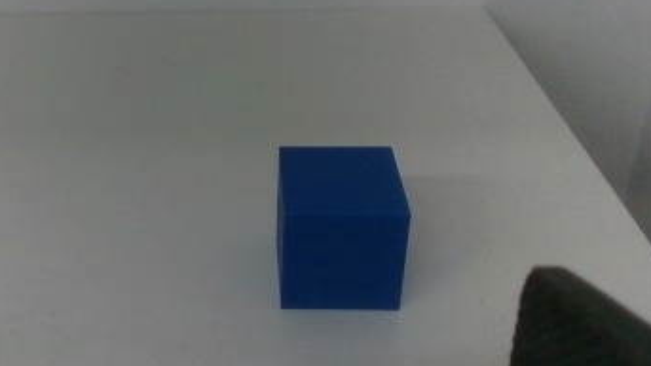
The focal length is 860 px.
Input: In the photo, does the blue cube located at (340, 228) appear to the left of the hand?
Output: no
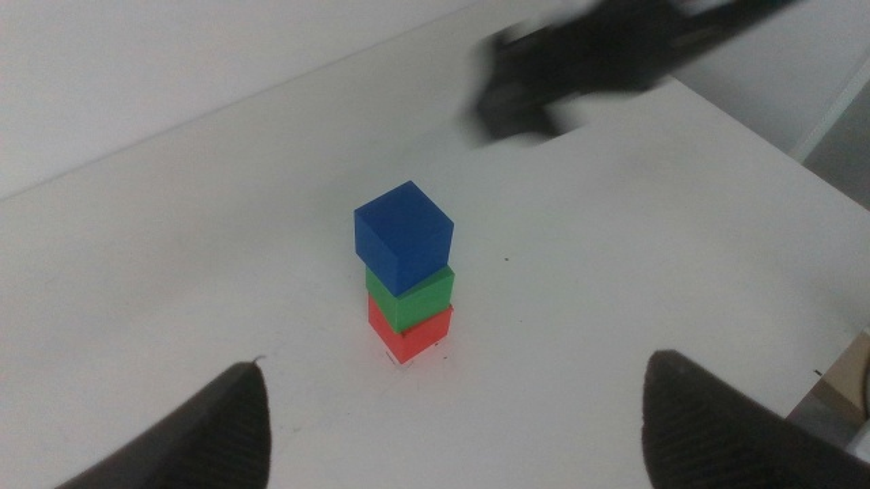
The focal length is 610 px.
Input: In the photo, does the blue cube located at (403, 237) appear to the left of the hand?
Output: yes
